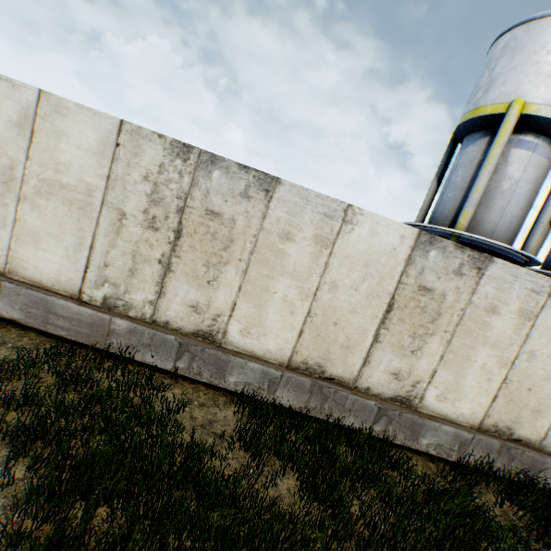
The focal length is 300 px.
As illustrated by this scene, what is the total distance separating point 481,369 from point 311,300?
3260 millimetres

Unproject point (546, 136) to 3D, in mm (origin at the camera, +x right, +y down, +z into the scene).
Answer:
(9382, -4809, 10598)

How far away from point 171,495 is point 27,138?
17.4 feet

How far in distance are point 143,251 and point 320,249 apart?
286cm

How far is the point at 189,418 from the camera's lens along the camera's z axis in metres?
4.34

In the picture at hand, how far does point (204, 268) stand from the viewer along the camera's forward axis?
15.8 ft

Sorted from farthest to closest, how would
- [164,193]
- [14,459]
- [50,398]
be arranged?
[164,193]
[50,398]
[14,459]

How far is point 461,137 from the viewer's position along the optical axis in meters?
12.7

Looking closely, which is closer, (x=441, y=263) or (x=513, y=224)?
(x=441, y=263)

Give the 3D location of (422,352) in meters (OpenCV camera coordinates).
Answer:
(2.53, 1.34, 5.16)

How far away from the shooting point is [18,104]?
14.2 ft

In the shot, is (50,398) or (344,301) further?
(344,301)

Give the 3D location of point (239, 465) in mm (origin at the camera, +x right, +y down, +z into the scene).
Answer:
(-474, 2506, 3839)

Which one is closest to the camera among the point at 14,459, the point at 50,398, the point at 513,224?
the point at 14,459

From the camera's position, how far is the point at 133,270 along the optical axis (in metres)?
4.78

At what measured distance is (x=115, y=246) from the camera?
470cm

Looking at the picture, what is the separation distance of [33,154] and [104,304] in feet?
8.19

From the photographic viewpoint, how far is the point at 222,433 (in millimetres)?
4292

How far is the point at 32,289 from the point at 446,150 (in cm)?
1571

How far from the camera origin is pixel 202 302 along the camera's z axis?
193 inches

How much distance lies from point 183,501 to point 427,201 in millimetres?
14616

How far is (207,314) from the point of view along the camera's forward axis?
194 inches

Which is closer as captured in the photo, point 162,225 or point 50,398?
point 50,398
